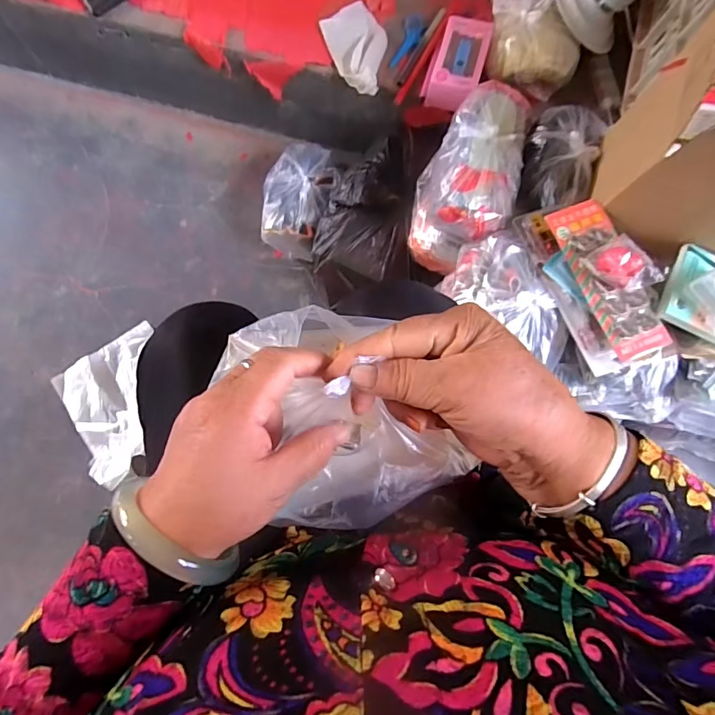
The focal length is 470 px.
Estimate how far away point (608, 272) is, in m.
0.483
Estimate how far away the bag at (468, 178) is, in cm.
62.5
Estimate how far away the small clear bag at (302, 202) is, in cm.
80.3
